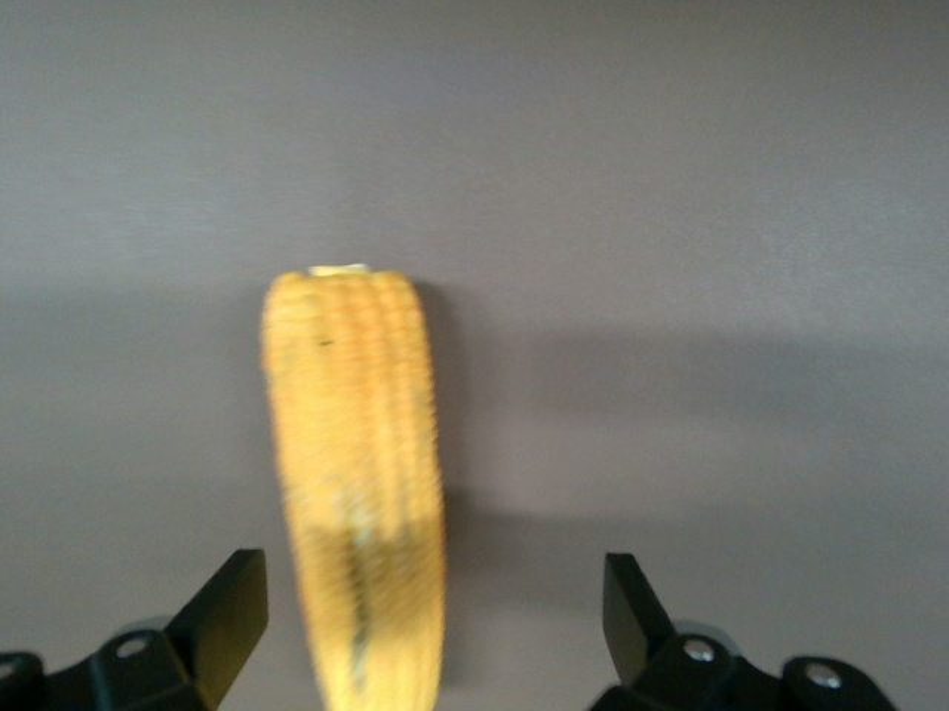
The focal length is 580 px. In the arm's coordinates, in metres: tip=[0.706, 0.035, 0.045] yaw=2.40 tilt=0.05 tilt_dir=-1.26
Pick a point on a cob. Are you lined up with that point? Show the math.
Cob: at (359, 511)
Going straight down, the gripper lands at: (442, 557)
Offset right in the image: about -0.020 m
Offset up in the image: about 0.019 m
Image right, in the arm's axes = (cos(yaw), sin(yaw)) = (cos(2.40), sin(2.40)) = (-0.737, 0.675)
Image up, in the arm's axes = (-sin(yaw), cos(yaw)) = (-0.675, -0.737)
Move = offset right * image right + offset up * image up = -0.020 * (-0.737, 0.675) + 0.019 * (-0.675, -0.737) = (0.002, -0.028) m
New position = tip + move = (0.706, 0.035) + (0.002, -0.028) = (0.708, 0.007) m
Distance to move = sqrt(0.002^2 + (-0.028)^2) = 0.028 m
Lined up (within 0.02 m)? 0.028 >= 0.02, so no
